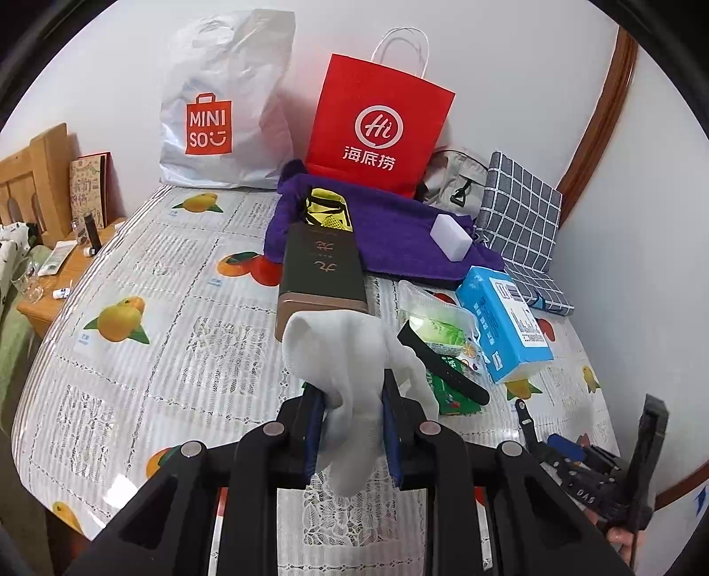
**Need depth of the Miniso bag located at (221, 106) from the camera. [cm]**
27.8 cm.

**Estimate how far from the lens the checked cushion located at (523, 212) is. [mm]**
474 mm.

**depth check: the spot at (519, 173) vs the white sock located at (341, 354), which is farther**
The spot at (519, 173).

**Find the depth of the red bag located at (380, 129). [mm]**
407 mm.

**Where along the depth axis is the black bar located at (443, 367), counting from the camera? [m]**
0.278 m.

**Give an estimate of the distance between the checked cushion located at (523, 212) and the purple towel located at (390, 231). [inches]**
12.3 in.

